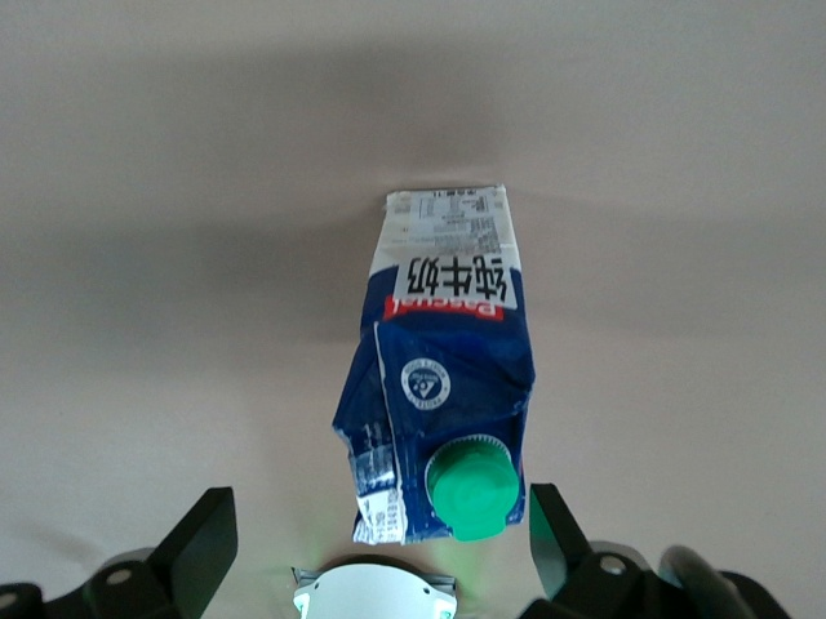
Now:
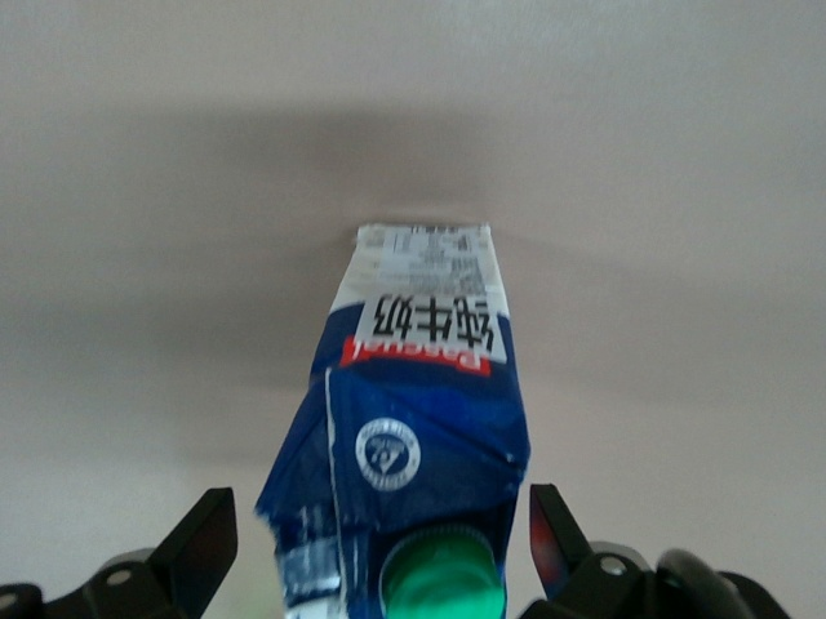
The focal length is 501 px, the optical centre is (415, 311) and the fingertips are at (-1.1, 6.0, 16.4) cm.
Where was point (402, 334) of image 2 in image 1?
[431, 291]
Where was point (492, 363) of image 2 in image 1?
[505, 309]
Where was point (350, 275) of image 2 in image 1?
[383, 241]
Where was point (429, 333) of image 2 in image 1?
[453, 288]
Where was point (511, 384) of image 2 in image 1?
[520, 326]
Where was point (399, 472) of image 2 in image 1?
[435, 397]
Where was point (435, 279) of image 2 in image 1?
[457, 239]
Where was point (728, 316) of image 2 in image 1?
[732, 253]
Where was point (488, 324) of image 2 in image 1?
[502, 277]
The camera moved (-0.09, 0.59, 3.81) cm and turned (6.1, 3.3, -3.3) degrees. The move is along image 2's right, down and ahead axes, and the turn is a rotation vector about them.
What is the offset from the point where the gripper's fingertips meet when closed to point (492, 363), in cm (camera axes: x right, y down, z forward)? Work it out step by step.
Match in image 1: (505, 309)
Lens distortion: small
With the camera's turn undone = (505, 309) rotated by (-6.1, -3.3, 3.3) degrees = (474, 367)
Shift in x = 474 - 492 = -18 px
Pixels from centre = 474 - 415 = 59 px
Depth = (focal length * move right - pixels from centre * move ahead) / shift = (501 * (-0.09) - 59 * 3.81) / (-18) = (-45.09 - 224.79) / (-18) = -269.88 / (-18) = 15.0 cm
Right of the camera = (x - centre x) * depth / focal length = (492 - 415) * 15.0 / 501 = 2.3 cm
Down from the camera = (y - centre y) * depth / focal length = (363 - 311) * 15.0 / 501 = 1.6 cm
From the fingertips = (right, down, depth) - fingertips = (2.3, 1.6, 15.0) - (-1.1, 6.0, 16.4) = (3.4, -4.4, -1.4) cm
Is that point where the fingertips would close? no
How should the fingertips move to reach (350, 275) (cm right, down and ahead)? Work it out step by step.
Match in image 1: (383, 241)
Lens distortion: small
With the camera's turn undone = (383, 241) rotated by (-6.1, -3.3, 3.3) degrees = (357, 292)
Shift in y = 292 - 275 = 17 px
Pixels from centre = 292 - 311 = -19 px
Depth = (focal length * move down - pixels from centre * move ahead) / shift = (501 * 0.59 - (-19) * 3.81) / 17 = (295.59 - (-72.39)) / 17 = 367.98 / 17 = 21.6 cm
Right of the camera = (x - centre x) * depth / focal length = (350 - 415) * 21.6 / 501 = -2.8 cm
Down from the camera = (y - centre y) * depth / focal length = (275 - 311) * 21.6 / 501 = -1.6 cm
From the fingertips = (right, down, depth) - fingertips = (-2.8, -1.6, 21.6) - (-1.1, 6.0, 16.4) = (-1.7, -7.6, 5.2) cm
Is that point where the fingertips would close? no
